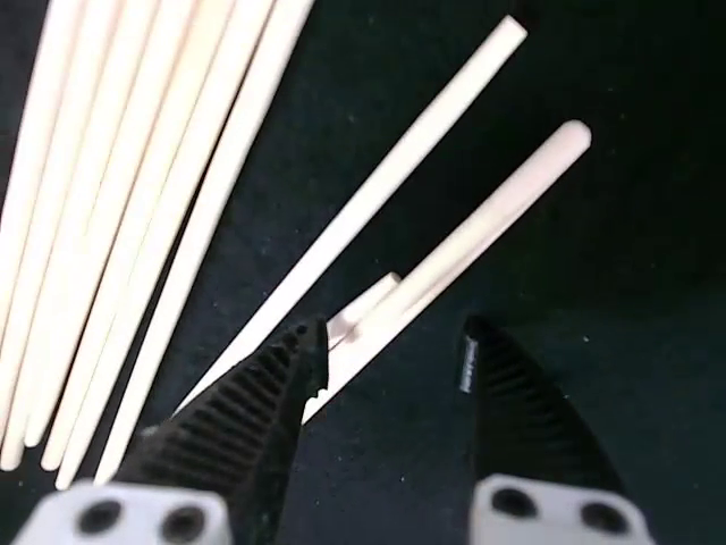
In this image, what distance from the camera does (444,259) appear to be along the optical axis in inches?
4.68

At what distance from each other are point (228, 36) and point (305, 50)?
0.014 meters

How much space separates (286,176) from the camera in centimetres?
11.1

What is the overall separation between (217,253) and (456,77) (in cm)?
6.6

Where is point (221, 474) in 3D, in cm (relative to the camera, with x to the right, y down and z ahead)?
(-2.2, 3.4, 8.5)

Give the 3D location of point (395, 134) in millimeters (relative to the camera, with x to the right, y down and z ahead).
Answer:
(8, -27, 105)

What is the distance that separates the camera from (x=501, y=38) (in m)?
0.094

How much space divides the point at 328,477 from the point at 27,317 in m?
0.099

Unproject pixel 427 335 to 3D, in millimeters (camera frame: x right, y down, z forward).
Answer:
(18, 18, 133)

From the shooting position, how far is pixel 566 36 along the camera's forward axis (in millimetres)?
94

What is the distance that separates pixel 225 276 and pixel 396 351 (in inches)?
1.90

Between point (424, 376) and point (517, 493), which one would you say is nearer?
point (517, 493)

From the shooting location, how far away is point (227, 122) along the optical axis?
0.105m

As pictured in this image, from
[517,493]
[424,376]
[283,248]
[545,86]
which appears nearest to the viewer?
[517,493]

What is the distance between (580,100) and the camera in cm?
10.0

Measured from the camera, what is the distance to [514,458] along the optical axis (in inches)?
3.36

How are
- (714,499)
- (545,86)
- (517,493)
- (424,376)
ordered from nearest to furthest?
1. (517,493)
2. (545,86)
3. (424,376)
4. (714,499)

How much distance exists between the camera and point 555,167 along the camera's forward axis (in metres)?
0.106

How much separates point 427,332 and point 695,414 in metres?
0.081

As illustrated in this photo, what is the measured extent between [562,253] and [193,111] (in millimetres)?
86

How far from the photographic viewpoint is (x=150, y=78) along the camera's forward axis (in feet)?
0.325

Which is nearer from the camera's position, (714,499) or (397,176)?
(397,176)

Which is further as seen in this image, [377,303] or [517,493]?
[377,303]
